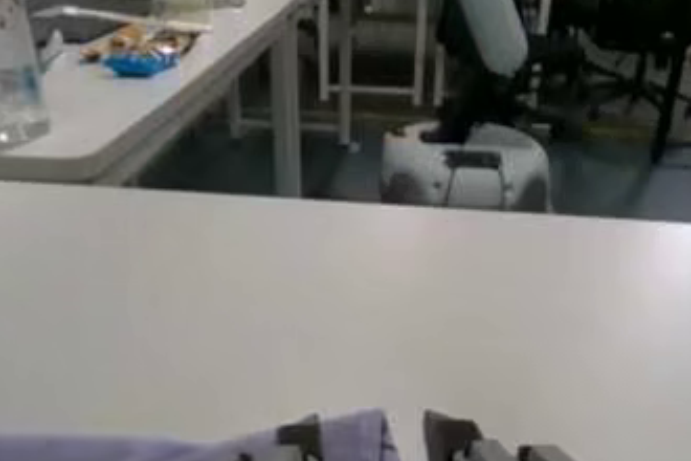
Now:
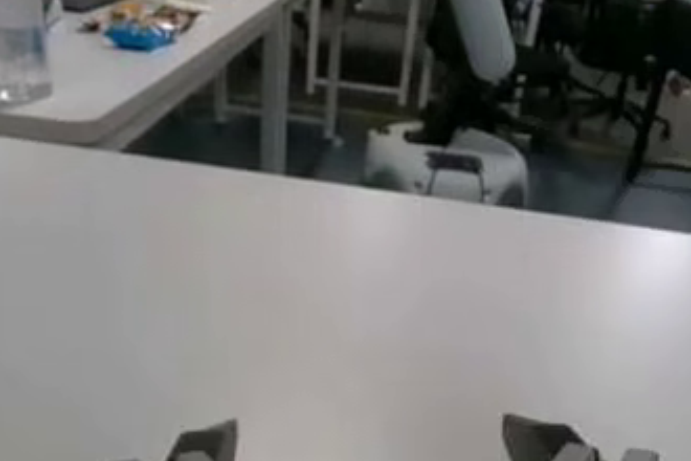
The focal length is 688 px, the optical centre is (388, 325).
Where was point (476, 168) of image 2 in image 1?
[495, 164]
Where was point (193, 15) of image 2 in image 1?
[194, 36]
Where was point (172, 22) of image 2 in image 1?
[172, 45]
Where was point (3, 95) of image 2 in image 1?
[2, 136]
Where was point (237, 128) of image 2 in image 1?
[252, 142]
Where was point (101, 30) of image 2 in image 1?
[101, 60]
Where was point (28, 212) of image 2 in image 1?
[21, 260]
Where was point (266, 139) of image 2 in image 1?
[280, 152]
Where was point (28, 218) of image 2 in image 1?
[21, 267]
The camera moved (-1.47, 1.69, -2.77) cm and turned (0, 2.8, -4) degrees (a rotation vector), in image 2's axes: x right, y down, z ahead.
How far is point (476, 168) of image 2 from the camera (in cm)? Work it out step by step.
Same point in image 1: (495, 164)
Lens distortion: small
With the camera's turn undone = (495, 164) rotated by (0, -2.8, 4) degrees = (472, 172)
Parallax in x = 472 - 476 = -4 px, too small to triangulate
Depth ≈ 226.9 cm
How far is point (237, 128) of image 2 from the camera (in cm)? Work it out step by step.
Same point in image 1: (252, 142)
Lens distortion: small
With the camera's turn undone = (252, 142) rotated by (0, -2.8, 4) degrees = (230, 130)
Parallax in x = 230 - 237 = -7 px, too small to triangulate
Depth ≈ 302.4 cm
